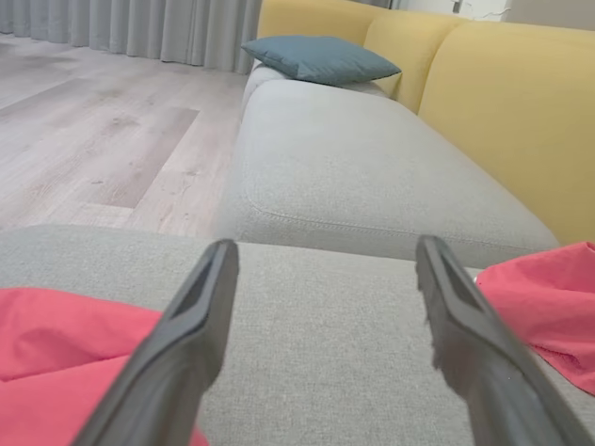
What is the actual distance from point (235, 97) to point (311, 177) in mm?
2211

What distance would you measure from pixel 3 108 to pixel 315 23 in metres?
1.667

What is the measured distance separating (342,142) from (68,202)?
2.601 feet

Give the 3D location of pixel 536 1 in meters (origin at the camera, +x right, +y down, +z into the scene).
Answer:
(0.842, -0.785, 1.543)

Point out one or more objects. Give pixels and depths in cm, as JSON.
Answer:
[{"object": "teal pillow", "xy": [318, 59], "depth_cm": 167.0}]

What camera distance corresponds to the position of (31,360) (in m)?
0.211

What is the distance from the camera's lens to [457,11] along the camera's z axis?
2.160 meters

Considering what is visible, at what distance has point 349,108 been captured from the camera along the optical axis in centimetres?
124.6

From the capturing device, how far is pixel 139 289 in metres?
0.383

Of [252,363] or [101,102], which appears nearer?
[252,363]

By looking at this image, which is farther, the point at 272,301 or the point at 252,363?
the point at 272,301

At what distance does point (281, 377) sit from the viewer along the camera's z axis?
31.3 centimetres

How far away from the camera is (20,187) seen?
1294 mm

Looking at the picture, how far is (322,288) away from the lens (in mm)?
423

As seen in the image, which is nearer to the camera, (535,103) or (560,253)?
(560,253)

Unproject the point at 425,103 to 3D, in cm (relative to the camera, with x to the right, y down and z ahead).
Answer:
(45.1, -42.5, 159.2)

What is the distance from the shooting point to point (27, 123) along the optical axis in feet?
5.760

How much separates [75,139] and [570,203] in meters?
1.606
